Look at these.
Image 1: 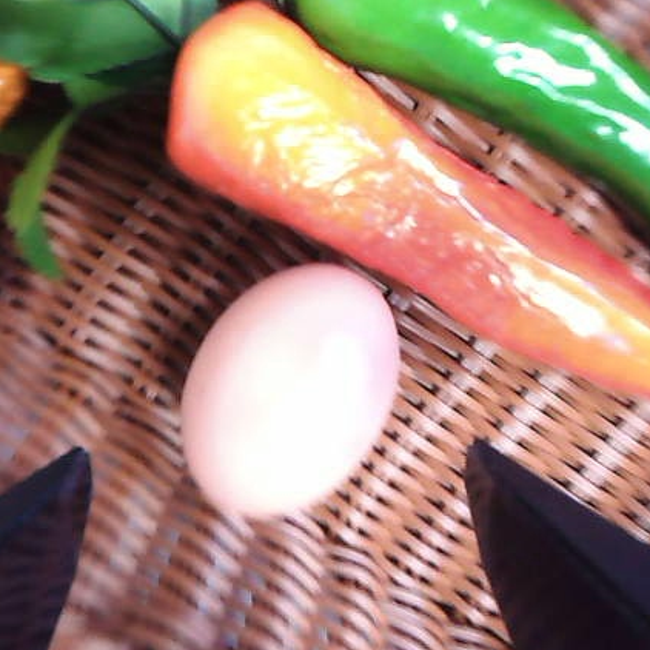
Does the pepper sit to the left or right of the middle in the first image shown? right
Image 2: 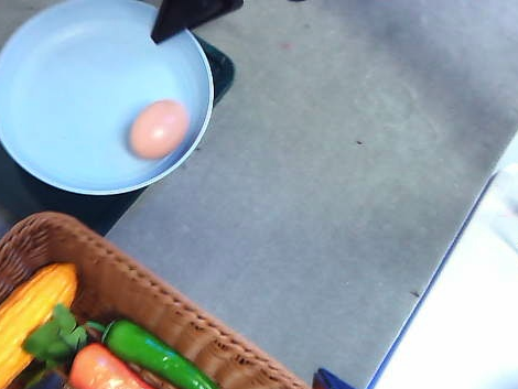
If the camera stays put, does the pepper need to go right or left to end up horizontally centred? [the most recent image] right
